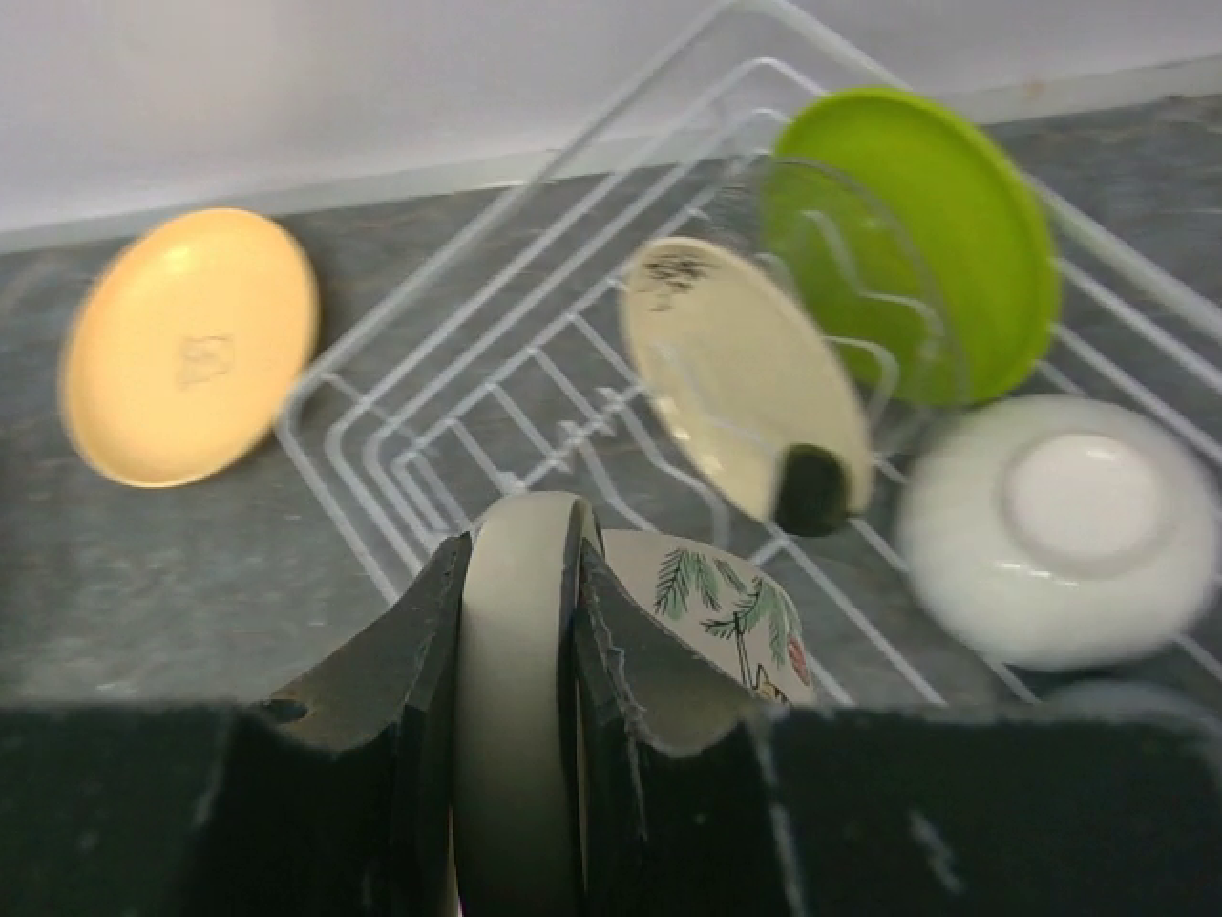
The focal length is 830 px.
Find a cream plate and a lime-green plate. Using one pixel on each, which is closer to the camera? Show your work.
Cream plate: pixel (753, 396), depth ~ 38.0 cm
Lime-green plate: pixel (877, 132), depth ~ 33.0 cm
Compare the depths: 33.0 < 38.0
Answer: lime-green plate
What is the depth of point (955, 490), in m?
0.332
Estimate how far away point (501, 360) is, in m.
0.498
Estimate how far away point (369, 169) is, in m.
0.572
